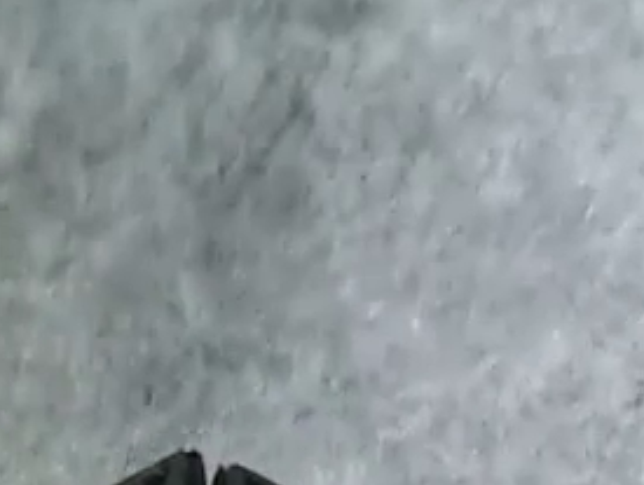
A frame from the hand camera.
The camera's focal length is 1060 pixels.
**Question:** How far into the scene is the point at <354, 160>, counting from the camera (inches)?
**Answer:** 6.4

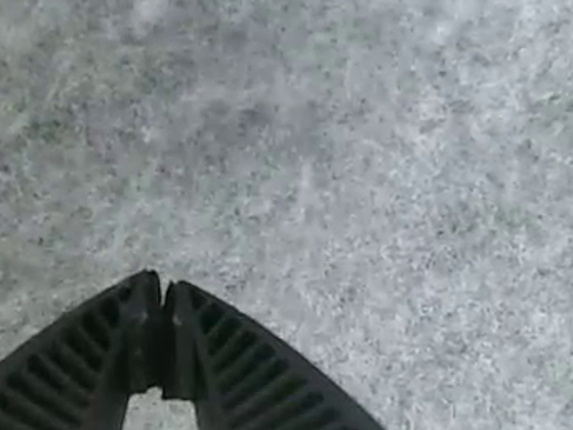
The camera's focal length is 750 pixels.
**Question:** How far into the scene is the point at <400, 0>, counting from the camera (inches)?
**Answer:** 6.3

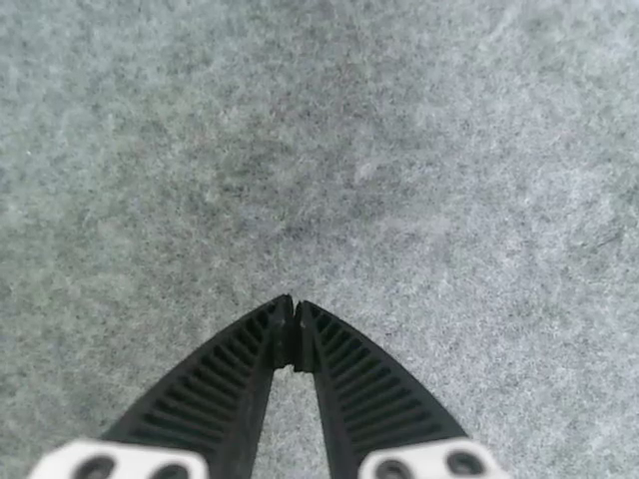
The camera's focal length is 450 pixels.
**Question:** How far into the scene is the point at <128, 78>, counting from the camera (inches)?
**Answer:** 5.7

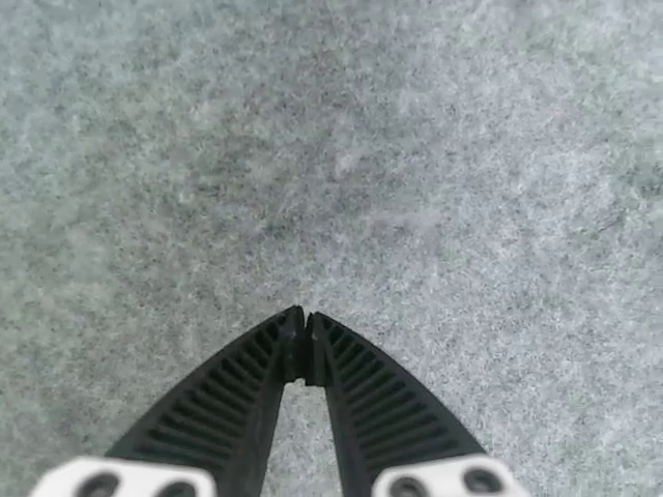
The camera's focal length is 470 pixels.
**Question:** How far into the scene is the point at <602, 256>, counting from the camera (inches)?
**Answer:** 6.7

